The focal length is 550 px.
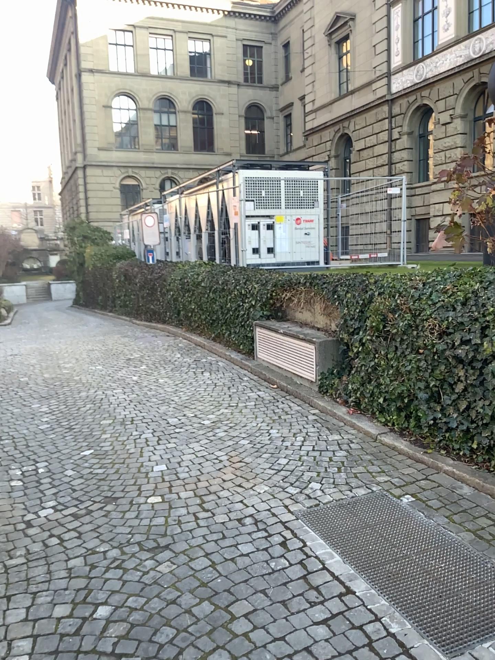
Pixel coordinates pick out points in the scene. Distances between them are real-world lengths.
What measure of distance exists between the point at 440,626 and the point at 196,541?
1.33 metres

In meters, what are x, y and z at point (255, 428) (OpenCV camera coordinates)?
(0.08, 0.93, 4.87)

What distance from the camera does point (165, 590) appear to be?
2.63 meters

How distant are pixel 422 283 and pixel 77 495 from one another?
9.90 feet

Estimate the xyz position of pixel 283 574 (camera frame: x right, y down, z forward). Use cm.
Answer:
(18, 125, 271)

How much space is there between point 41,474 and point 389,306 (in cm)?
301

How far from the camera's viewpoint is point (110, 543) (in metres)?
3.07

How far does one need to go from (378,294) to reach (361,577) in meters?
2.69

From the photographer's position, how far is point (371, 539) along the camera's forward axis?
2.99 meters

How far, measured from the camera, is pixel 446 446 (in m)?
3.94

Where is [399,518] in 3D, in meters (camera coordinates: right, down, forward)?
(0.89, 1.13, 3.18)

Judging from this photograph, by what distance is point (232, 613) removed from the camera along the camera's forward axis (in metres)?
2.45

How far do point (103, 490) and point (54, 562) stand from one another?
87 cm

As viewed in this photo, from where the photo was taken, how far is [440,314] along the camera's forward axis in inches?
159

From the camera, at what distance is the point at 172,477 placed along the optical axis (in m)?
3.93

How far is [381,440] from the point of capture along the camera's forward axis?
4398 millimetres

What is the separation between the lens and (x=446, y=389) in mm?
3973
